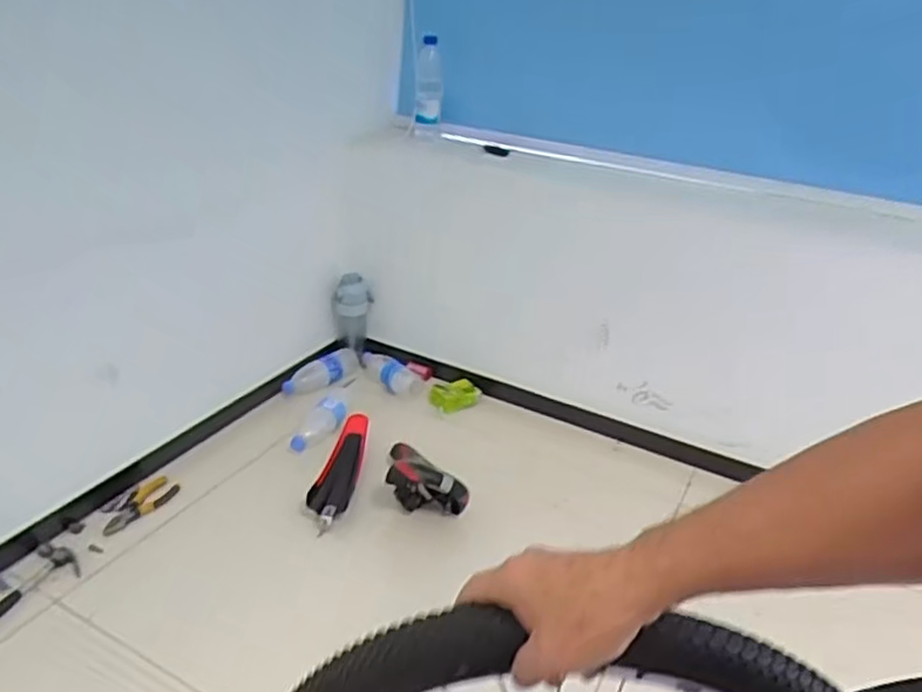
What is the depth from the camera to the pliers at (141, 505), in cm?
131.2
